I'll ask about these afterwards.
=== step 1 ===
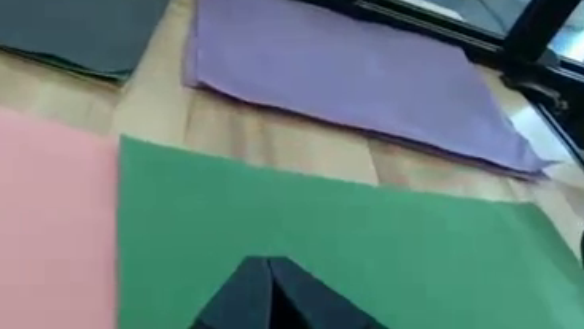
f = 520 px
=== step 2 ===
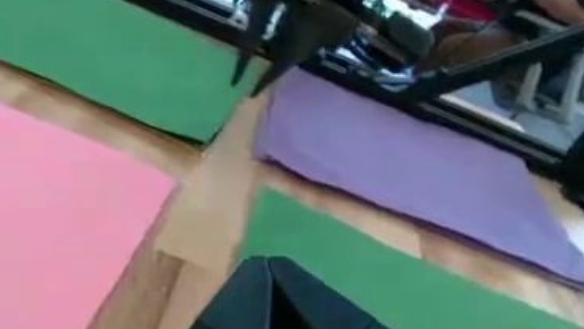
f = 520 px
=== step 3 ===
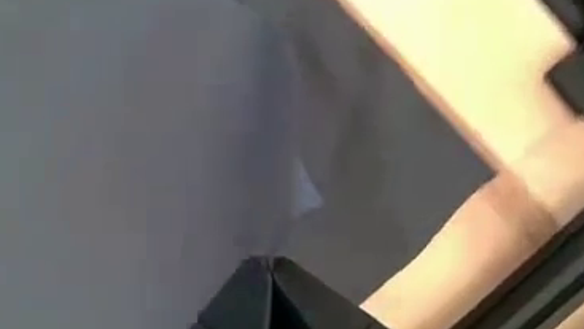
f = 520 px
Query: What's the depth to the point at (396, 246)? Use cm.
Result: 24.1
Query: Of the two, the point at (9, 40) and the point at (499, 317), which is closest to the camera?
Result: point at (9, 40)
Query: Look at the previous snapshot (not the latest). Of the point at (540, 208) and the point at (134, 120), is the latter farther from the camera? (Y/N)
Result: N.
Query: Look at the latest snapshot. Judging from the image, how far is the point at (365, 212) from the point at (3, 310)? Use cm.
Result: 17.0
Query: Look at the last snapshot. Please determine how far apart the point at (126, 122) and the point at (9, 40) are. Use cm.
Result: 5.5
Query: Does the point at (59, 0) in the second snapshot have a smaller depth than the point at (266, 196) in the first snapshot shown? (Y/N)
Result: N.
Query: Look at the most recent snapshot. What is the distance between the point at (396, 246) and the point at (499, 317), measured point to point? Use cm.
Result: 5.7
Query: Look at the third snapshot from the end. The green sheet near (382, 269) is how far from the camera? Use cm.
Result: 28.5
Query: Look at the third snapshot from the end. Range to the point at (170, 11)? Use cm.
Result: 43.8
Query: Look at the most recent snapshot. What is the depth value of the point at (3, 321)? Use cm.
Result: 21.7
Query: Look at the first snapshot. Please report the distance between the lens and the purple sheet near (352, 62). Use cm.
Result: 48.2
